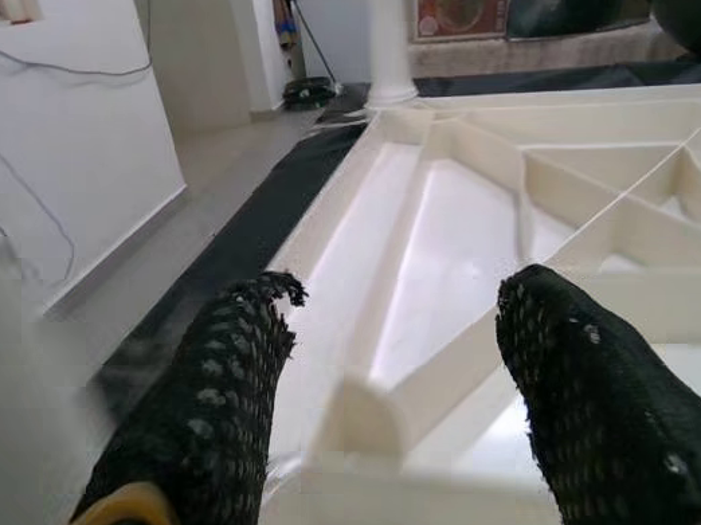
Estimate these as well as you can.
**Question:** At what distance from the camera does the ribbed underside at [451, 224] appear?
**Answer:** About 34.2 centimetres.

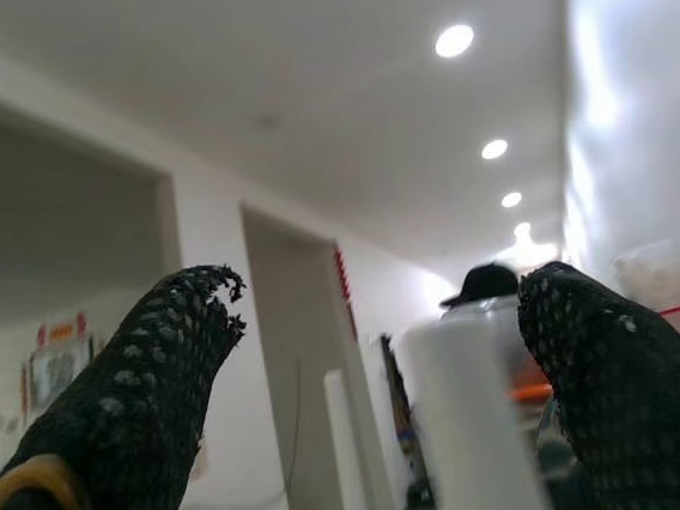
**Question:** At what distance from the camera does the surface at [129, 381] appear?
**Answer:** About 6.1 centimetres.

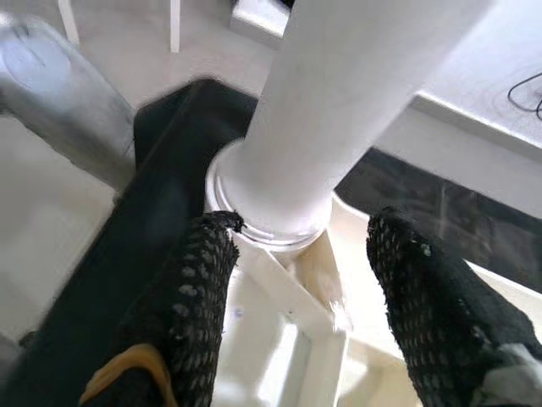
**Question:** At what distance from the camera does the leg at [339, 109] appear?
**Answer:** About 10.5 centimetres.

